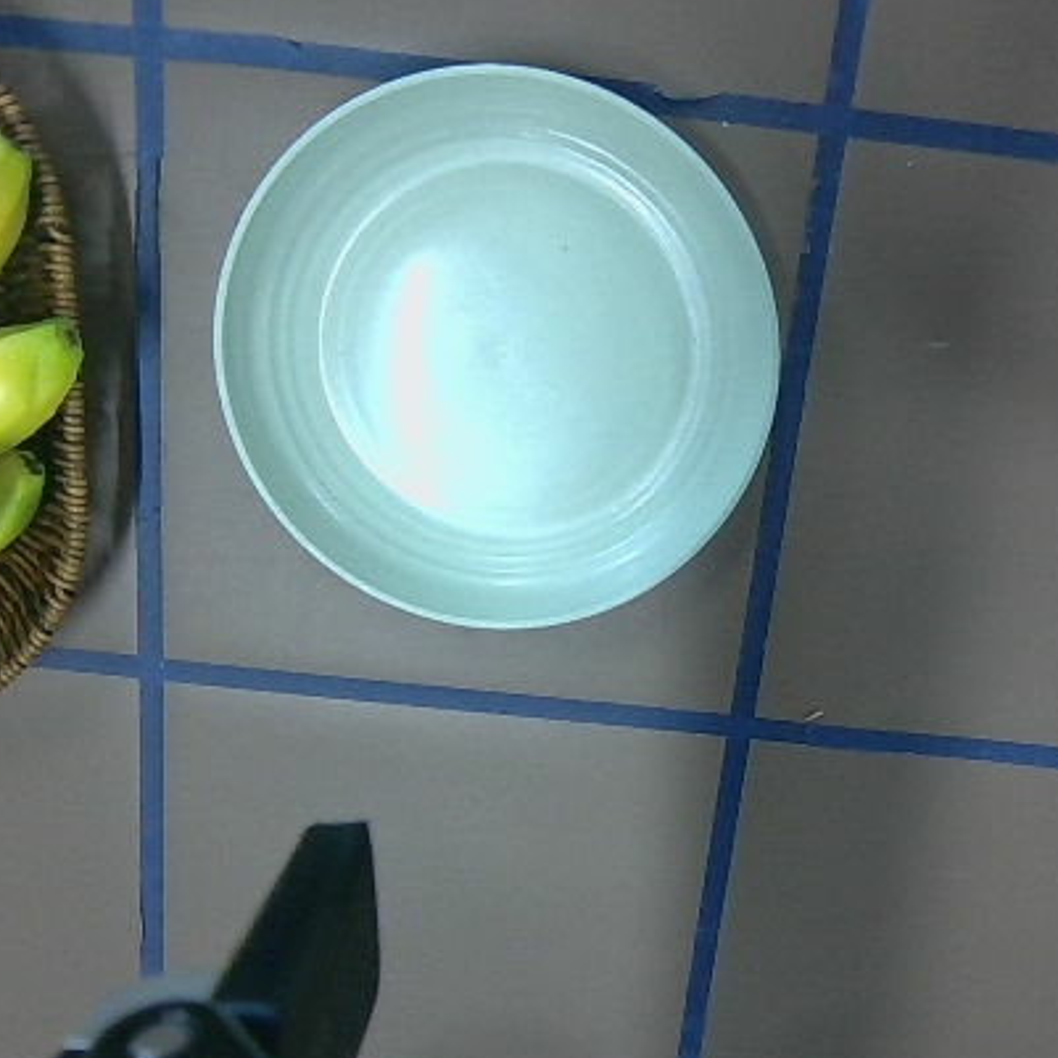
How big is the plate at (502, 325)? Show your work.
Actual size ≈ 19.6 cm
Edges: (215, 346), (777, 346)
Size in pixels = 777 - 215 = 562 px
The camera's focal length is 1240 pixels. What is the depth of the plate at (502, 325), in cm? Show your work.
Distance = focal length × actual size / size in pixels = 1240 × 19.6 / 562 = 43.2 cm
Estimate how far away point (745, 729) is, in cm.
50.5
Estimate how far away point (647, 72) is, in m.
0.424
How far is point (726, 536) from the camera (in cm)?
47.7
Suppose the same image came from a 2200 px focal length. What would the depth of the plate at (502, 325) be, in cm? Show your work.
Distance = focal length × actual size / size in pixels = 2200 × 19.6 / 562 = 76.7 cm
